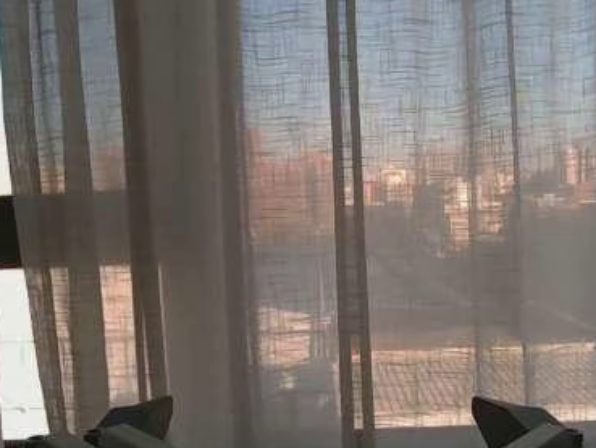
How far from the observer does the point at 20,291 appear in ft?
3.20

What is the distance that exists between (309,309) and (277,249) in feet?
0.32

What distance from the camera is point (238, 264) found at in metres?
0.90

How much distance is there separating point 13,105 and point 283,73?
0.39m

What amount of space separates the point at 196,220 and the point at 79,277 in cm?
19.2

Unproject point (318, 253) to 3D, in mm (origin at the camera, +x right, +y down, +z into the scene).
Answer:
(30, 43, 906)

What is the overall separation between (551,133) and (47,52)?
74.2cm

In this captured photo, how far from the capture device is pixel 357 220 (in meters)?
0.91

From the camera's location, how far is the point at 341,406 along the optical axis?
2.948ft

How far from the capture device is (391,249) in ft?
2.99

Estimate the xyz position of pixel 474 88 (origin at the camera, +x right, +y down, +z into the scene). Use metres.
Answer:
(0.253, -0.194, 0.922)

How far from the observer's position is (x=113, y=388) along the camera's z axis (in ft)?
3.00

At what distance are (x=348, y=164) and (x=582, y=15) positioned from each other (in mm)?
400

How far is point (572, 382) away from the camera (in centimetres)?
91.9

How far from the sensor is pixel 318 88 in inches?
35.88

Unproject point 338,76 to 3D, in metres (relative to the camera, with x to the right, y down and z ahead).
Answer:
(0.057, -0.208, 0.912)

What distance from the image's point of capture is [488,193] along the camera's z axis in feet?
3.02

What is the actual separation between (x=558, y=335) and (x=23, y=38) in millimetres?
891
